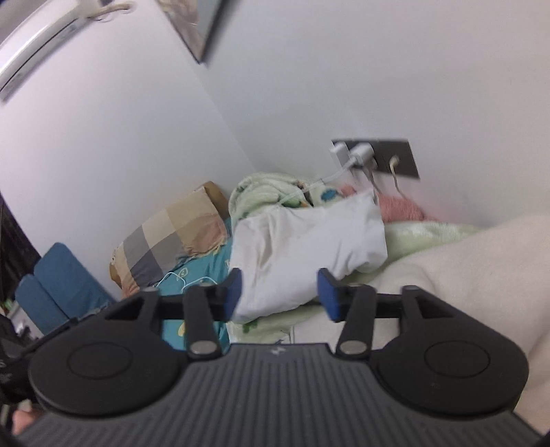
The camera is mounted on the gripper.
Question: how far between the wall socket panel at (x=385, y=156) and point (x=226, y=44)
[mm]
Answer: 674mm

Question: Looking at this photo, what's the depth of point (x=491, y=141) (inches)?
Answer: 10in

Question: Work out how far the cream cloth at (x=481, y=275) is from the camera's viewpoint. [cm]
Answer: 17cm

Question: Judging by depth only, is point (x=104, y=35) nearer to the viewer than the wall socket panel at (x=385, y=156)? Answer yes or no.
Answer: no

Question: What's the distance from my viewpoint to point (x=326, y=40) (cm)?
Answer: 41cm

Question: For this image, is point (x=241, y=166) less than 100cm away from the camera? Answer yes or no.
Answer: no

